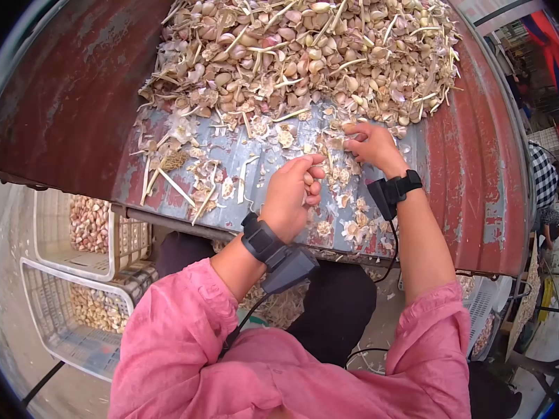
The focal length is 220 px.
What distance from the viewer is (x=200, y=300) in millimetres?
225

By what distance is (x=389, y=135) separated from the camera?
11.90 inches

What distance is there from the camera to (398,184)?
27.0 centimetres

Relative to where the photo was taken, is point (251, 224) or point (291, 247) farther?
point (291, 247)

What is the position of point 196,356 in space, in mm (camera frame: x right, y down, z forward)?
(-102, 176, 200)

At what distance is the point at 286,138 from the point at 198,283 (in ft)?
0.849

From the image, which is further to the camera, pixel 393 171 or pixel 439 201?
pixel 439 201

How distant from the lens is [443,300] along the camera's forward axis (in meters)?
0.197

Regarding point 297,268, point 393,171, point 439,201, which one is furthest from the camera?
point 439,201

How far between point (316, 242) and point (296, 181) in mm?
131

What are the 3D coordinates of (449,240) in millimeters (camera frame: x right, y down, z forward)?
(306, 58, 297)

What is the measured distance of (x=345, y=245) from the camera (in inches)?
14.07

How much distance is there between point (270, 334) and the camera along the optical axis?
14.56 inches

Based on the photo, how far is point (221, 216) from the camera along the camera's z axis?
31.3cm

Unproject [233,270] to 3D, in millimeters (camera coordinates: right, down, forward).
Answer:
(-54, 71, 239)

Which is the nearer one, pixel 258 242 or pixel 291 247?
pixel 258 242

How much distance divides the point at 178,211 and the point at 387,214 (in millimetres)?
333

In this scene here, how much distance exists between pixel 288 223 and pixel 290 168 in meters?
0.073

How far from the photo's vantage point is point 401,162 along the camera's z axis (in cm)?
27.7

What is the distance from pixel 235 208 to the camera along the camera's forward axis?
1.049 feet

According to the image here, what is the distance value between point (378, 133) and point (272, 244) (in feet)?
0.787

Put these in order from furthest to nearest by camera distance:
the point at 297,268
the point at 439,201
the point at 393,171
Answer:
the point at 439,201
the point at 393,171
the point at 297,268

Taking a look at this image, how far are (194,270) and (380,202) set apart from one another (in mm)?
299
